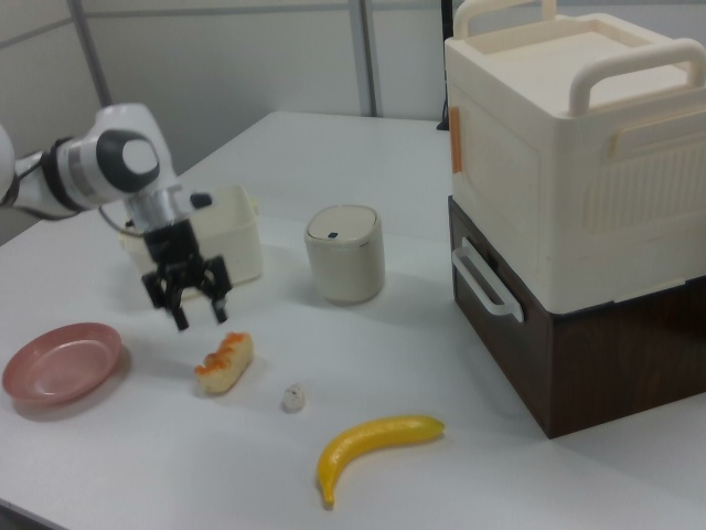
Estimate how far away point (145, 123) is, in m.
0.961
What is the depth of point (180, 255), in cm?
99.5
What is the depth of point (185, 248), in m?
0.999
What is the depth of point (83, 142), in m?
0.876
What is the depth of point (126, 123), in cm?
93.1
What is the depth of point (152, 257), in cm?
100.4
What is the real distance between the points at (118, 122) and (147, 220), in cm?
14.3
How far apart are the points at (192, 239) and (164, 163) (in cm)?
11.8
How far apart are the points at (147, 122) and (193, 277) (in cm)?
23.7
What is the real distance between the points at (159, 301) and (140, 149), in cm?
25.9
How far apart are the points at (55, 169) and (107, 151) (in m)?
0.078
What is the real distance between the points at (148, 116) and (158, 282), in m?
0.255
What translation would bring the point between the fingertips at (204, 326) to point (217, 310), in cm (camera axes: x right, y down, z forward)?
2.6, -2.6, -2.8
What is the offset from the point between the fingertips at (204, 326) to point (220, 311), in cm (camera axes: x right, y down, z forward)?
3.0, -2.5, -2.8
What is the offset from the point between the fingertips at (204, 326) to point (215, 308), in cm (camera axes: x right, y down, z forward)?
2.4, -3.0, -3.2
